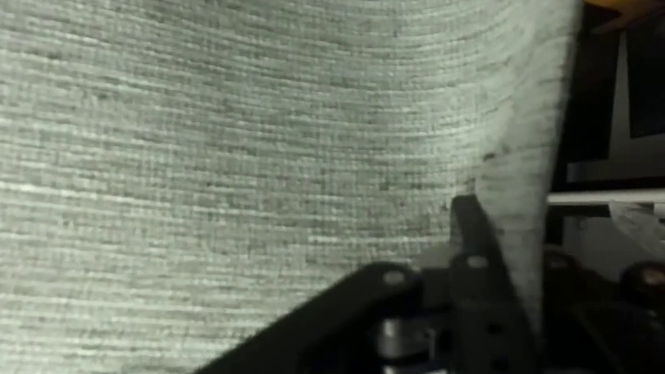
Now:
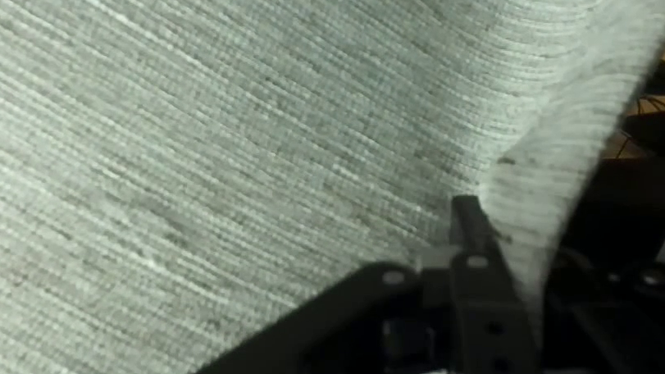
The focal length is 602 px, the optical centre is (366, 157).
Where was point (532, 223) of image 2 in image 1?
moved
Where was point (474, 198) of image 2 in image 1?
moved
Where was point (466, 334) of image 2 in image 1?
on the gripper
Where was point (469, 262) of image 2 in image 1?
on the gripper
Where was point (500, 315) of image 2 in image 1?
on the gripper
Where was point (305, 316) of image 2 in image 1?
on the gripper
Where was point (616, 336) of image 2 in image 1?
on the gripper
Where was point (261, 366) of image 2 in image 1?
on the gripper
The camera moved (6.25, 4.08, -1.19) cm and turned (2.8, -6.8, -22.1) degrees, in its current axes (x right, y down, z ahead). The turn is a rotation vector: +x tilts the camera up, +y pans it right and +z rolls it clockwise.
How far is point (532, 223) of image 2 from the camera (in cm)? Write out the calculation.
In image 1: it moved, so can't triangulate
Estimated depth: about 13.9 cm
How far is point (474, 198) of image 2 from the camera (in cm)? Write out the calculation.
In image 1: it moved, so can't triangulate
Estimated depth: about 16.4 cm
